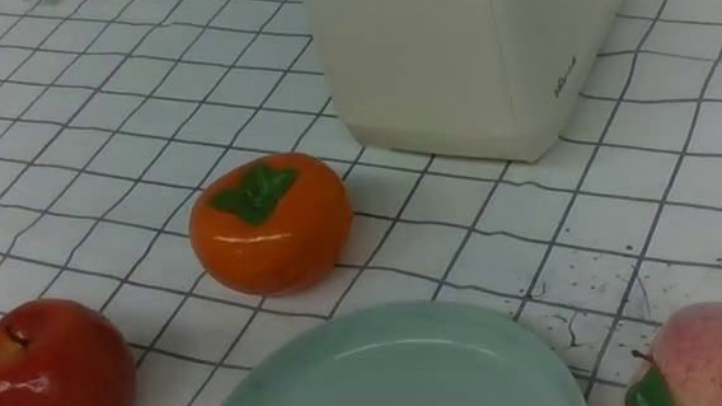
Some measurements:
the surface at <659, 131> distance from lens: 25.4in
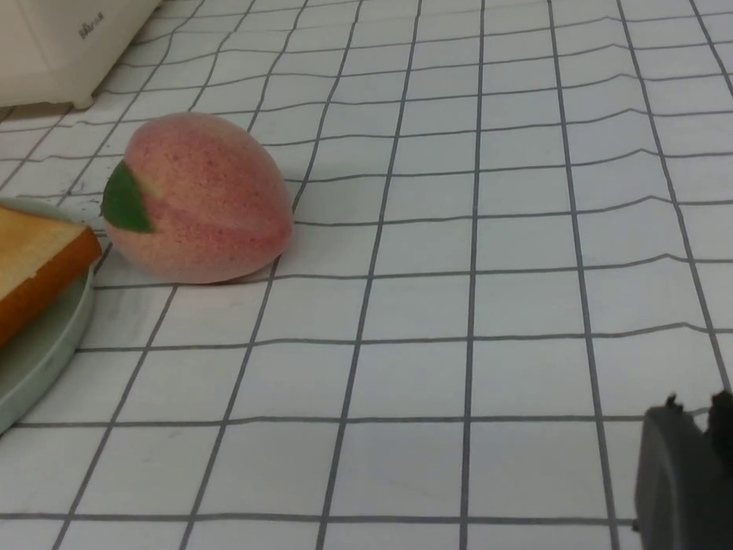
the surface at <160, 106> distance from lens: 19.3in
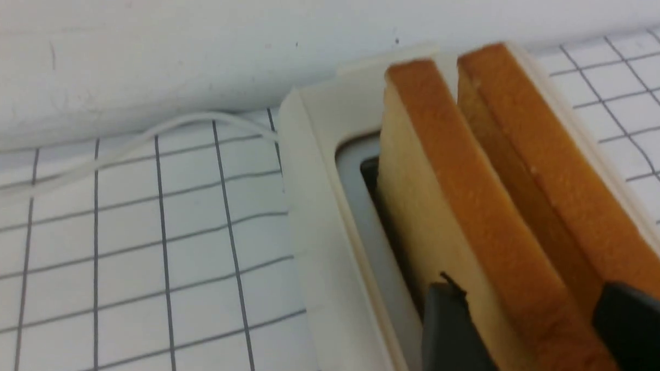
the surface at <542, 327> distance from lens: 4.5in
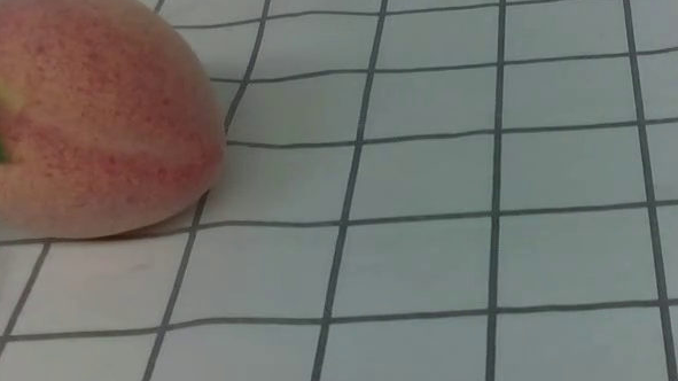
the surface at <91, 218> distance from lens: 12.3in
